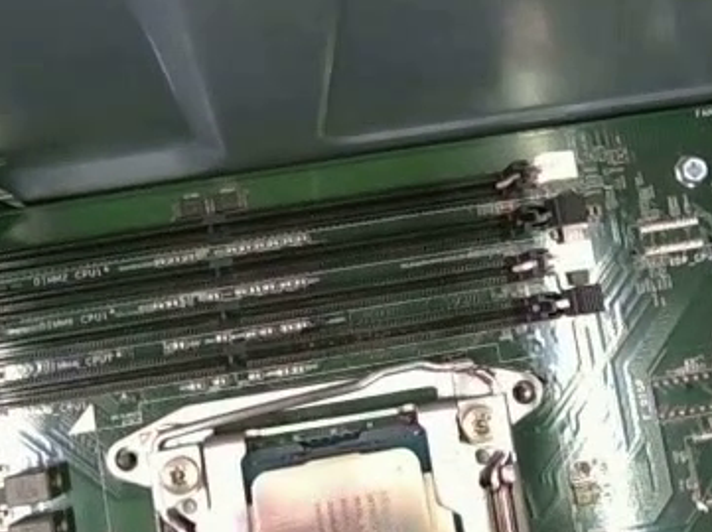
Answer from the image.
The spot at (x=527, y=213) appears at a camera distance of 18 cm.
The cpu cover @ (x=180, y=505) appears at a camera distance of 18 cm.
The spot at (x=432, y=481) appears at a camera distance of 18 cm.
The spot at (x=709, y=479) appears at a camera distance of 19 cm.
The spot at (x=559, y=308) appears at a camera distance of 18 cm.
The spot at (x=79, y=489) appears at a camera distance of 18 cm.
